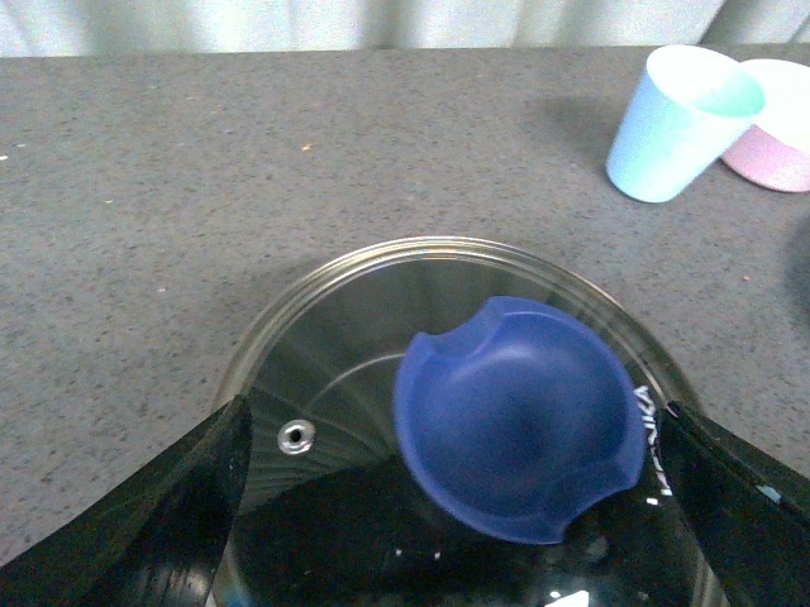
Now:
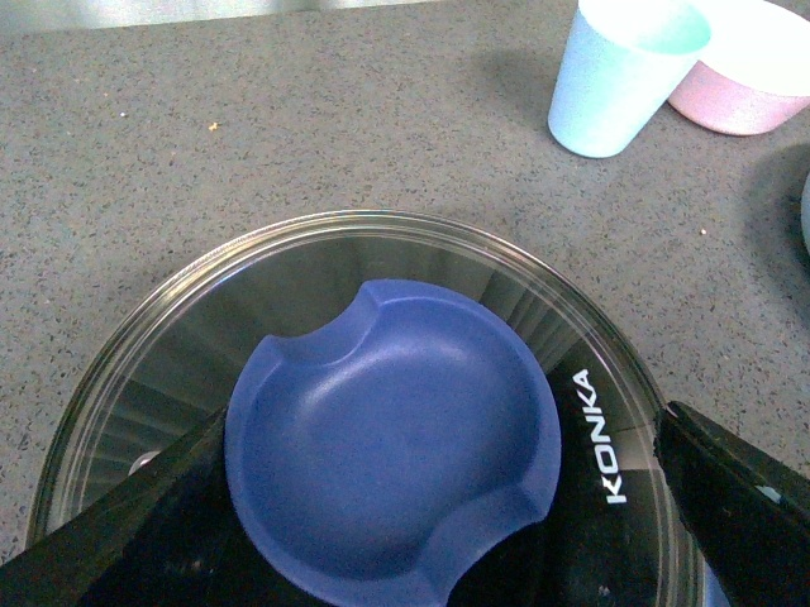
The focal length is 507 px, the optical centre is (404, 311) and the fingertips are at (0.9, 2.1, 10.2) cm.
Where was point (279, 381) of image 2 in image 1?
[431, 367]
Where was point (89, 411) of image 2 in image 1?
[240, 382]
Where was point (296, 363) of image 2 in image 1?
[442, 355]
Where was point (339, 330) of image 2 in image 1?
[470, 331]
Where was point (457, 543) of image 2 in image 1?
[567, 497]
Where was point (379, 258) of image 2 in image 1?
[468, 279]
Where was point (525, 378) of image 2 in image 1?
[615, 384]
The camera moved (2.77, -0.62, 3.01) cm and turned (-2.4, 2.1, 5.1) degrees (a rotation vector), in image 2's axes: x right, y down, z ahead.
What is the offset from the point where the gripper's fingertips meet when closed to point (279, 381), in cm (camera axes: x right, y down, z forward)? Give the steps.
In image 1: (431, 367)
Lens distortion: small
Without the rotation = (431, 367) rotated by (2.4, -2.1, -5.1) degrees = (416, 344)
Disparity in x = 416 - 279 = 137 px
Pixels from centre = 416 - 404 = 12 px
Depth = (focal length * move right - pixels from centre * move ahead) / disparity = (507 * 2.77 - 12 * 3.01) / 137 = (1404.39 - 36.12) / 137 = 1368.27 / 137 = 10.0 cm
Right of the camera = (x - centre x) * depth / focal length = (279 - 404) * 10.0 / 507 = -2.5 cm
Down from the camera = (y - centre y) * depth / focal length = (381 - 311) * 10.0 / 507 = 1.4 cm
Offset = (right, down, depth) - fingertips = (-2.5, 1.4, 10.0) - (0.9, 2.1, 10.2) = (-3.4, -0.7, -0.2) cm
Between the fingers? maybe
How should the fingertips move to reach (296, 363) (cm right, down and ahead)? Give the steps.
In image 1: (442, 355)
Lens distortion: small
Without the rotation = (442, 355) rotated by (2.4, -2.1, -5.1) degrees = (426, 331)
Disparity in x = 426 - 296 = 130 px
Pixels from centre = 426 - 404 = 22 px
Depth = (focal length * move right - pixels from centre * move ahead) / disparity = (507 * 2.77 - 22 * 3.01) / 130 = (1404.39 - 66.22) / 130 = 1338.17 / 130 = 10.3 cm
Right of the camera = (x - centre x) * depth / focal length = (296 - 404) * 10.3 / 507 = -2.2 cm
Down from the camera = (y - centre y) * depth / focal length = (363 - 311) * 10.3 / 507 = 1.1 cm
Offset = (right, down, depth) - fingertips = (-2.2, 1.1, 10.3) - (0.9, 2.1, 10.2) = (-3.1, -1.0, 0.1) cm
Between the fingers? maybe
